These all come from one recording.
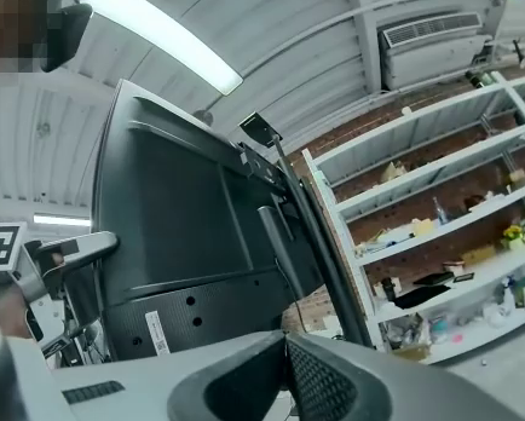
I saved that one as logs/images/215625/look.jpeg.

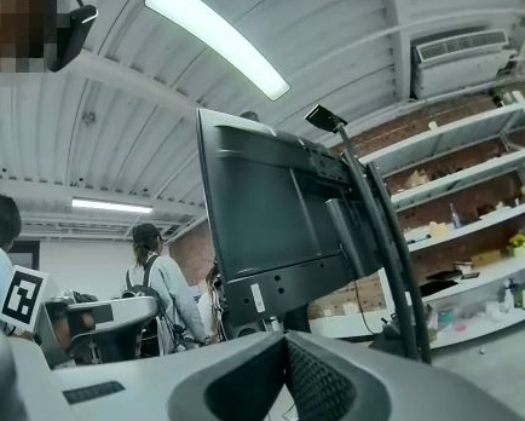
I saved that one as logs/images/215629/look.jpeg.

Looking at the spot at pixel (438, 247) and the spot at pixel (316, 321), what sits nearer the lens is the spot at pixel (438, 247).
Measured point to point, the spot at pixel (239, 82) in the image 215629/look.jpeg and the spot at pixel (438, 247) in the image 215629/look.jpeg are 267 cm apart.
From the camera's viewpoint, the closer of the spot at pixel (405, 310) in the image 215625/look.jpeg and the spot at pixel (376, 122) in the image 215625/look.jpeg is the spot at pixel (405, 310) in the image 215625/look.jpeg.
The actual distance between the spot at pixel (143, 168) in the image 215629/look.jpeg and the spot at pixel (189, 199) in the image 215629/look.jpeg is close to 126 cm.
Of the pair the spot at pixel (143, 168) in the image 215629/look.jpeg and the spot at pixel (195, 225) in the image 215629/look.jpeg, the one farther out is the spot at pixel (195, 225) in the image 215629/look.jpeg.
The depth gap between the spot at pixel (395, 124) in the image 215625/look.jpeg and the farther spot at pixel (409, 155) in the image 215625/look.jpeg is 40 cm.
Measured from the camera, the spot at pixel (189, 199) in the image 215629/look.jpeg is 364 cm away.
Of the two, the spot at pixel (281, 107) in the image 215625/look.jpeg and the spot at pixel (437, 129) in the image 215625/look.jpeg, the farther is the spot at pixel (281, 107) in the image 215625/look.jpeg.
